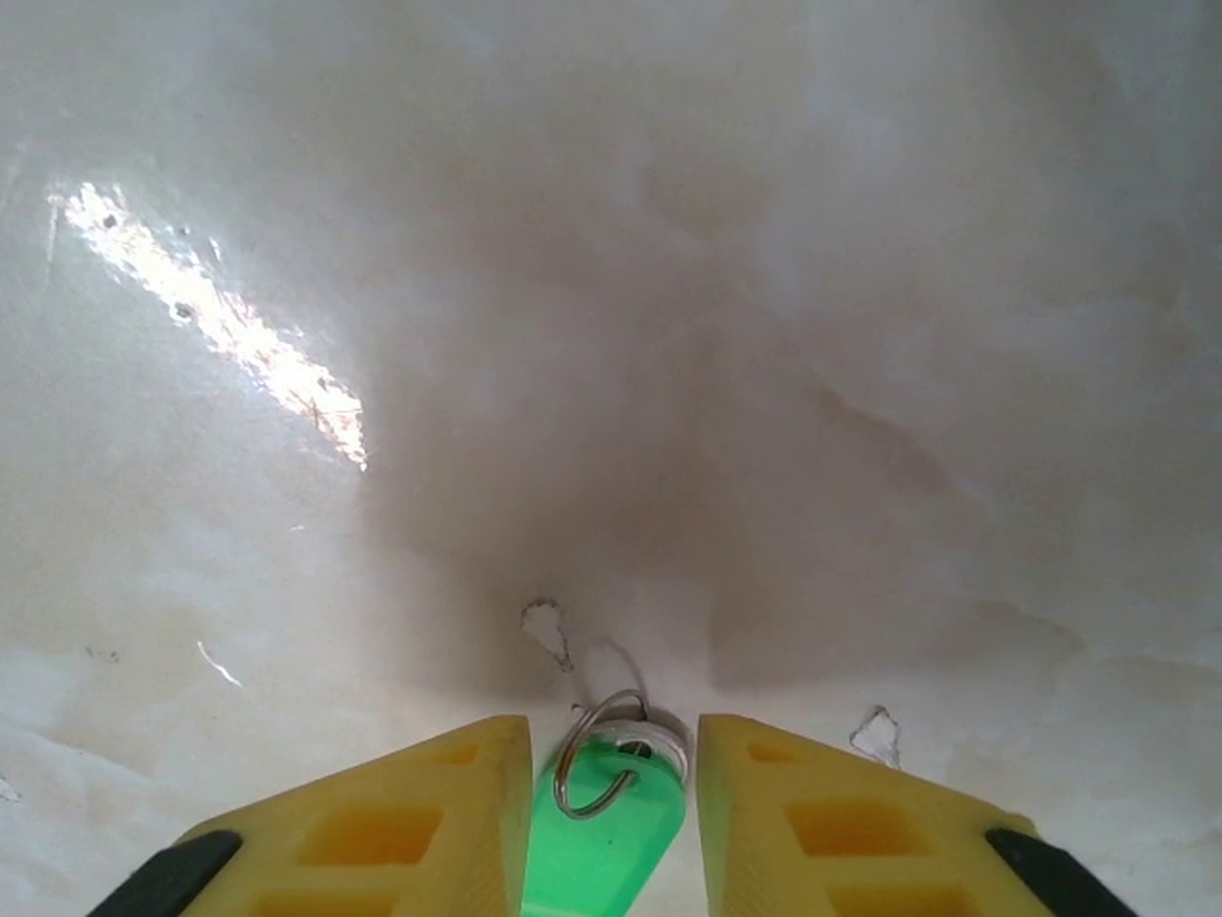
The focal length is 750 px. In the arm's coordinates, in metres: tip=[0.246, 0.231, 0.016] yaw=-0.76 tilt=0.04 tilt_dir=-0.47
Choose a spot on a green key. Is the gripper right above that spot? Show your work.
Green key: pixel (615, 831)
Where the gripper would land: (613, 696)
Offset right in the picture ≈ 0.000 m
Offset up in the picture ≈ -0.022 m
Picture right, in the arm's axes = (cos(yaw), sin(yaw)) = (cos(-0.76), sin(-0.76)) = (0.725, -0.689)
Picture up, in the arm's axes = (-sin(yaw), cos(yaw)) = (0.689, 0.725)
Move = offset right × picture right + offset up × picture up = 0.000 × (0.725, -0.689) + (-0.022) × (0.689, 0.725) = (-0.015, -0.016) m
New position = tip + move = (0.246, 0.231) + (-0.015, -0.016) = (0.231, 0.215) m
Distance to move = √((-0.015)² + (-0.016)²) = 0.022 m
Lined up (within 0.02 m)? 0.022 ≥ 0.02, so no
